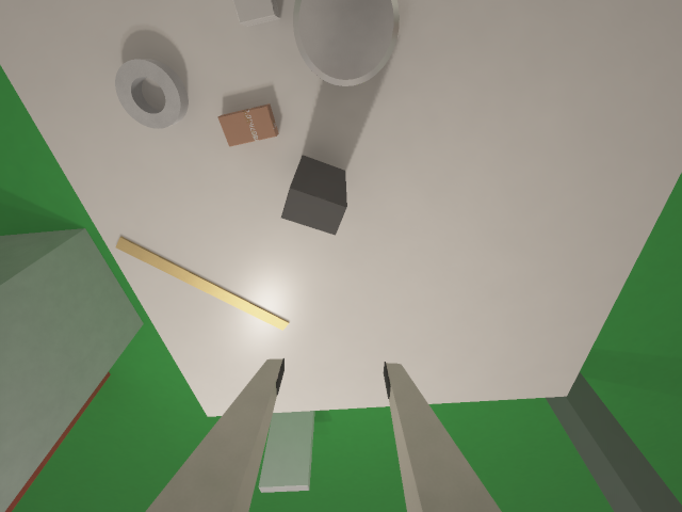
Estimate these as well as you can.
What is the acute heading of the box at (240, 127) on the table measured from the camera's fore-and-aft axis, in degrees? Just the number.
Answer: 79
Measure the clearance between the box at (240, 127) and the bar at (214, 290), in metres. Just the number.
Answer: 0.195
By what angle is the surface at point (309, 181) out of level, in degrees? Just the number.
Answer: 90
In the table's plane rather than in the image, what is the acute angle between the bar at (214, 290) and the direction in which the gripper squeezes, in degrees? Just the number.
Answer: 35
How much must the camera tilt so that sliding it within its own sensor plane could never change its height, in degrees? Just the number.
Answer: 33
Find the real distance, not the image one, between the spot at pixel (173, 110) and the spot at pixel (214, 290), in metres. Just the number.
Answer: 0.245
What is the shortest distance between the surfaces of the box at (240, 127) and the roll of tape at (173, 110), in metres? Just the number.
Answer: 0.035
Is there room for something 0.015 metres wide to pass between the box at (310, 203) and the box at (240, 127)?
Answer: Yes
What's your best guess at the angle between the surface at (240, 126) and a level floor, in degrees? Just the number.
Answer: 0
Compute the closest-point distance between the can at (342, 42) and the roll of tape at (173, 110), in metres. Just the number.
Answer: 0.133
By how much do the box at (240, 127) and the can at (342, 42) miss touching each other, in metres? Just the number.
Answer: 0.062
